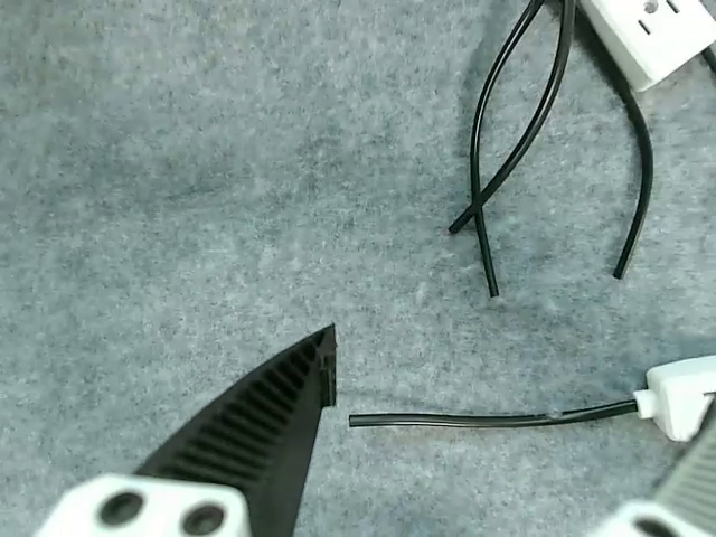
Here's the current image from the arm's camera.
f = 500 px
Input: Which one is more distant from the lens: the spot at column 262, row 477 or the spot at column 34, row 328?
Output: The spot at column 34, row 328.
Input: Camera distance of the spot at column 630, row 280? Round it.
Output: Around 0.22 meters.
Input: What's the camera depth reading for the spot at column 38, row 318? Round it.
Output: Around 0.26 meters.
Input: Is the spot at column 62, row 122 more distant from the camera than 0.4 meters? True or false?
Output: False.
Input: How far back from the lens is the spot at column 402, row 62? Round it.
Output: Around 0.22 meters.
